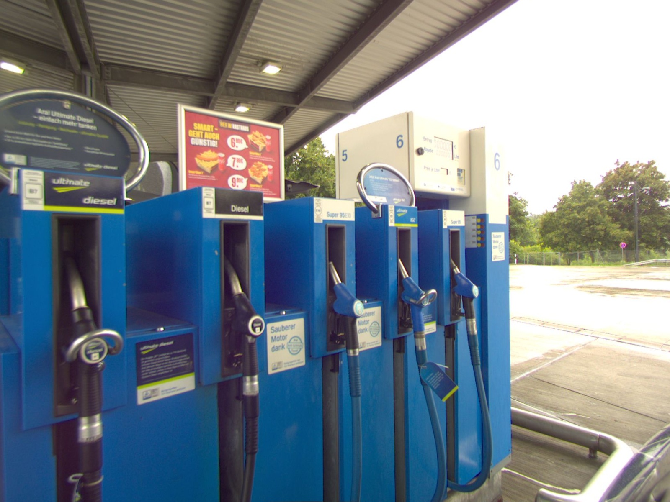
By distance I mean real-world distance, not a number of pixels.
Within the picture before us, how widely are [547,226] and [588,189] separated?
6846 millimetres

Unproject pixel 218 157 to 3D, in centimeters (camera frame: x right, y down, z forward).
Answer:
(-38, -30, 134)

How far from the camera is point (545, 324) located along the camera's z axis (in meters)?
8.42

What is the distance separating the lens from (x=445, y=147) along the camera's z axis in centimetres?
209

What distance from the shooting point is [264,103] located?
1583mm

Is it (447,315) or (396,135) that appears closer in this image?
(396,135)

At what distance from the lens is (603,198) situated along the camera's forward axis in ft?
168

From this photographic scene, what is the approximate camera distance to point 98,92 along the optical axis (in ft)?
3.19

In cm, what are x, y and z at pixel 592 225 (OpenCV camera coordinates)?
(2985, -287, 4976)

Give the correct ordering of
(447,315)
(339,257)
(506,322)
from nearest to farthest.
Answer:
(339,257), (506,322), (447,315)

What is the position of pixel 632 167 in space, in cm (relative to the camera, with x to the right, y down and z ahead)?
(3539, -958, 5101)

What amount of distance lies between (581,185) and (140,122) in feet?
198

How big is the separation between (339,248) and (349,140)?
1.91ft

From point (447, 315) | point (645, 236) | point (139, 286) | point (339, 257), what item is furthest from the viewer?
point (645, 236)

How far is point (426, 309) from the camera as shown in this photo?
1033cm

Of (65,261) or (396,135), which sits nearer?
(65,261)

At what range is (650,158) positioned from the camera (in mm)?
53129

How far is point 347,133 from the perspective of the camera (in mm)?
2248

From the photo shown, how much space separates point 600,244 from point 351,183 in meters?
57.2

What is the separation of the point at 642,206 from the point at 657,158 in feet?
24.8

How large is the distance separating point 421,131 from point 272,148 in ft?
2.47

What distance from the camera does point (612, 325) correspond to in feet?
27.3

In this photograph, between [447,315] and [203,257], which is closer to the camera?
[203,257]
